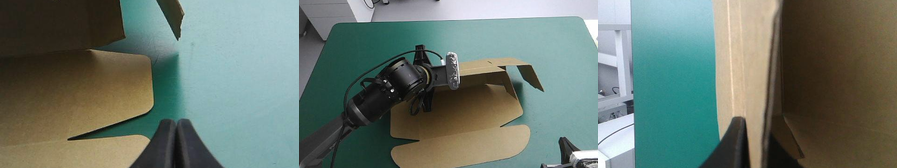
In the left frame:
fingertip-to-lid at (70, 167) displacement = left by 11 cm; down by 12 cm; forward by 12 cm
